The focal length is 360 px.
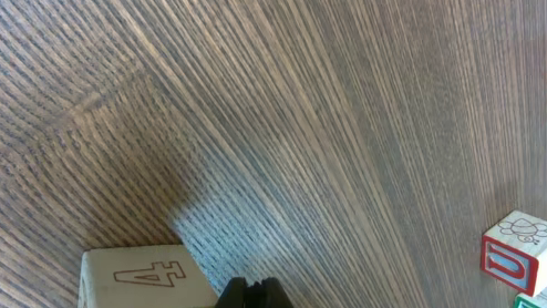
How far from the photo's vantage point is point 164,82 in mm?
93

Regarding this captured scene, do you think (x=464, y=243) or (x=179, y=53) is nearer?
(x=179, y=53)

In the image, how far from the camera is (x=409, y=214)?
0.17m

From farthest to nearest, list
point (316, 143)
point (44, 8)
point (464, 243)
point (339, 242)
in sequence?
point (464, 243) → point (339, 242) → point (316, 143) → point (44, 8)

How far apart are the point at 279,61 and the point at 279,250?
0.219 ft

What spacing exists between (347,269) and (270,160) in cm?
6.9

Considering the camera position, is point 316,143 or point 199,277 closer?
point 199,277

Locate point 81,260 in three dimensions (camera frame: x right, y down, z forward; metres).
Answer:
(-0.052, 0.029, 0.094)

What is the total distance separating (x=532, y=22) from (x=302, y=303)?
162 millimetres

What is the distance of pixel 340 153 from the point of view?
0.434ft

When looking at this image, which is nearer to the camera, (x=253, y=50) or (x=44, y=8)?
(x=44, y=8)

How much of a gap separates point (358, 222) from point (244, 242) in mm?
53

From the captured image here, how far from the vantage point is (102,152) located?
0.09 m

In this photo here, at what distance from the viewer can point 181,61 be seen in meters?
0.09

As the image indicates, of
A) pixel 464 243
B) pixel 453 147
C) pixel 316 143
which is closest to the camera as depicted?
pixel 316 143

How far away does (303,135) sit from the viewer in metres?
0.12

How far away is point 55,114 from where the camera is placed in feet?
0.27

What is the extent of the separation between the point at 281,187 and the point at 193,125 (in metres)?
0.04

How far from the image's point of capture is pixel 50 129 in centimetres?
8.2

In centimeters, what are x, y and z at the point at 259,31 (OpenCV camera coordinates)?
(-0.4, -3.4, 10.3)

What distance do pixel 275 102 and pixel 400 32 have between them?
0.181 feet

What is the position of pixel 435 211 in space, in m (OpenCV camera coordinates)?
(0.078, 0.028, 0.175)

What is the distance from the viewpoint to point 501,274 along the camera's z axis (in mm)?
208
